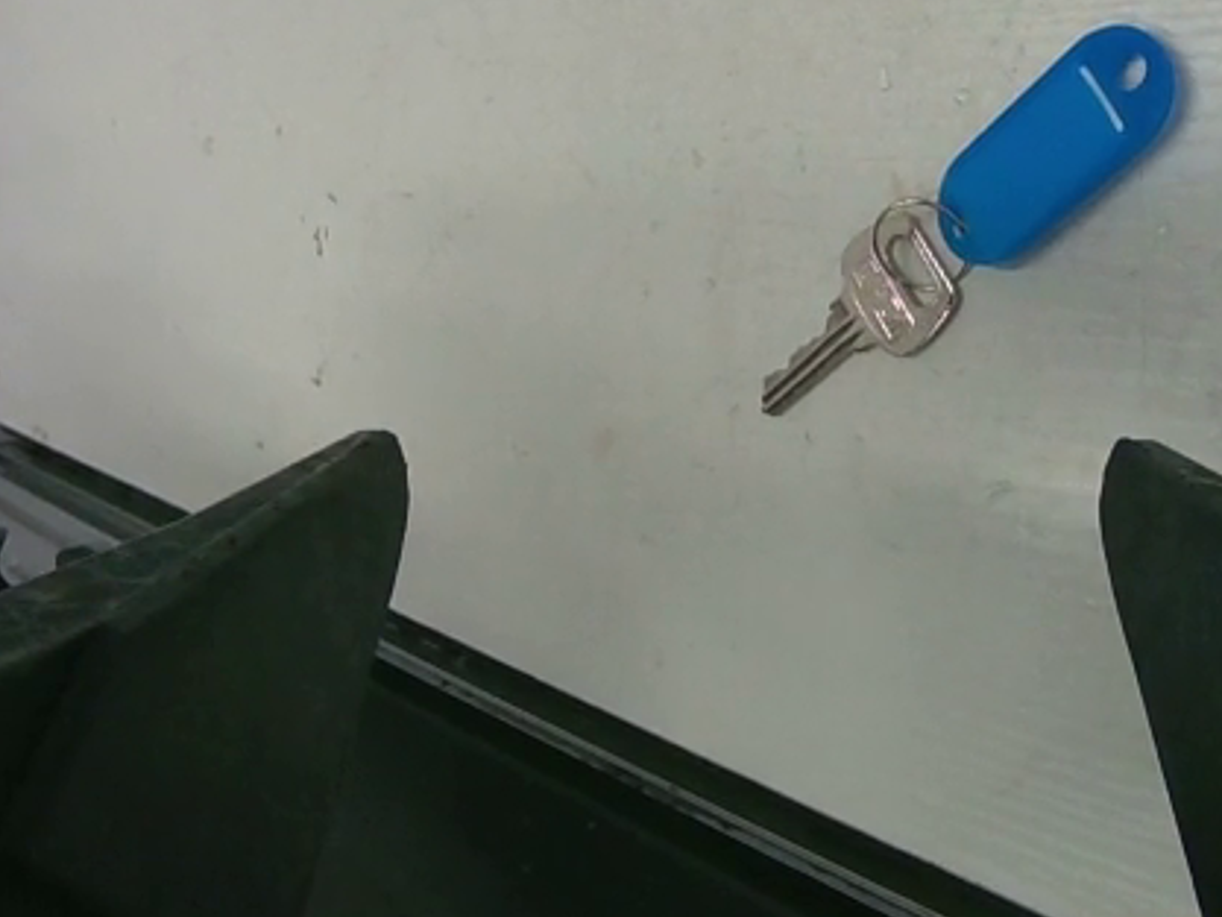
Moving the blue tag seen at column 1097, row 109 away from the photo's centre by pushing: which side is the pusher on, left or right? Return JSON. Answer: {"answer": "left"}
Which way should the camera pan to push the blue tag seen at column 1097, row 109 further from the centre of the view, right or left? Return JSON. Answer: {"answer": "left"}
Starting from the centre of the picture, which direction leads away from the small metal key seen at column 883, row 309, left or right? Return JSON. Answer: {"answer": "left"}
